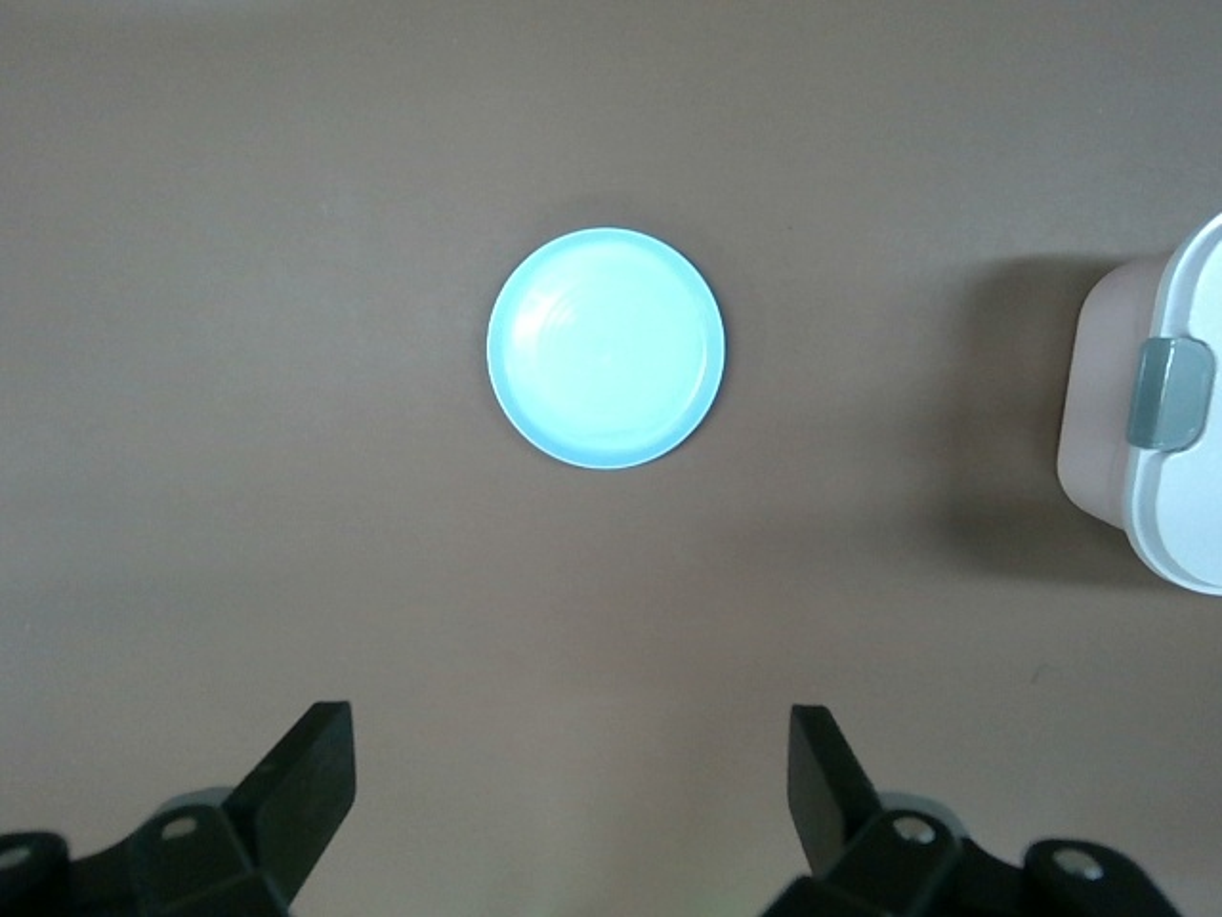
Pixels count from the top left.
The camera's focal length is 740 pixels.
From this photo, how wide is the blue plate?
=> 18.6 centimeters
